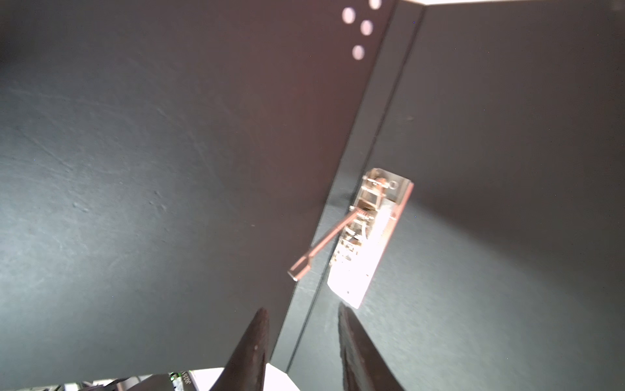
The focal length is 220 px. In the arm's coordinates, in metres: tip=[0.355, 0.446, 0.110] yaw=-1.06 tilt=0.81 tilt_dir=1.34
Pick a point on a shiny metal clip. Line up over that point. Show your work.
Shiny metal clip: pixel (365, 237)
Spot straight below the gripper: (370, 271)
Gap right in the image ≈ -0.003 m
Gap up in the image ≈ 0.023 m
Image right, in the arm's axes = (cos(yaw), sin(yaw)) = (cos(-1.06), sin(-1.06)) = (0.489, -0.872)
Image up, in the arm's axes = (-sin(yaw), cos(yaw)) = (0.872, 0.489)
Move = gap right × image right + gap up × image up = -0.003 × (0.489, -0.872) + 0.023 × (0.872, 0.489) = (0.019, 0.014) m
New position = tip + move = (0.355, 0.446) + (0.019, 0.014) = (0.374, 0.460) m
Length of the move = √(0.019² + 0.014²) = 0.024 m
Lined up already (within 0.02 m)? 0.024 ≥ 0.02, so no
